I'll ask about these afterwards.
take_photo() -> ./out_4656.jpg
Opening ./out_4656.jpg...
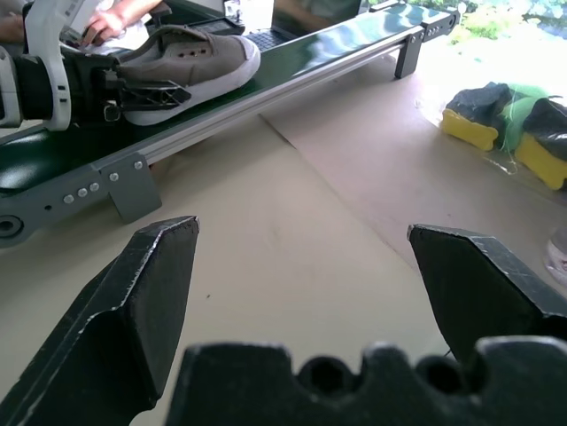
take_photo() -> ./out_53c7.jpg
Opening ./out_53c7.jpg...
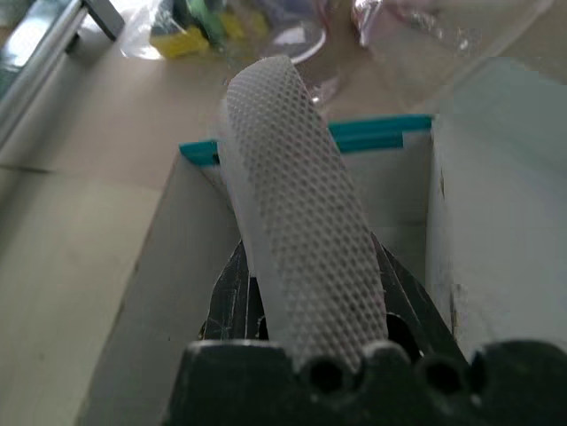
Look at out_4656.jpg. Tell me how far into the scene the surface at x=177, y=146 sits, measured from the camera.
roughly 0.325 meters
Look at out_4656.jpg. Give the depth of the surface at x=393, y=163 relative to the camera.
roughly 0.394 meters
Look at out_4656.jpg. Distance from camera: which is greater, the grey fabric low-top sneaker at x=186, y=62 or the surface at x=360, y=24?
the surface at x=360, y=24
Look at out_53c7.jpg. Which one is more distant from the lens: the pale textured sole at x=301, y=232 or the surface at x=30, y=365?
the surface at x=30, y=365
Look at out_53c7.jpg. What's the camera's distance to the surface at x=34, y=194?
roughly 0.389 meters
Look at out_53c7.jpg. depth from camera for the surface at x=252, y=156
roughly 0.070 meters
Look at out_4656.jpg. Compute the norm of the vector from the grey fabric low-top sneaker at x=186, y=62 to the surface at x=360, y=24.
roughly 0.306 meters
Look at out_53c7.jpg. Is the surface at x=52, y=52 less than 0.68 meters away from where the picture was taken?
yes
